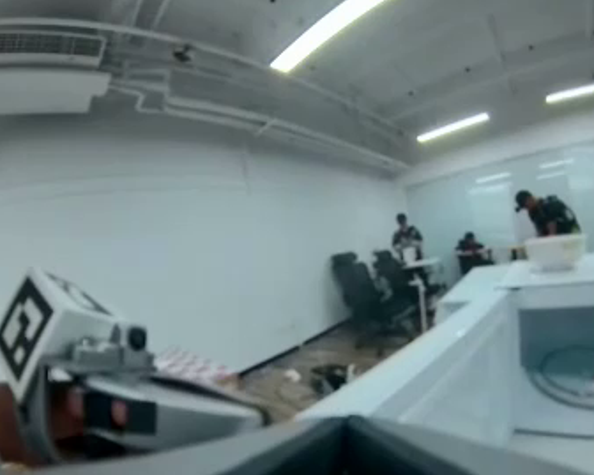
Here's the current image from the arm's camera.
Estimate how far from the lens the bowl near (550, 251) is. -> About 28 cm
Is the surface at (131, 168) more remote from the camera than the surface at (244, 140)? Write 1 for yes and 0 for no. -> 0
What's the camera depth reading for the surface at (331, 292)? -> About 385 cm
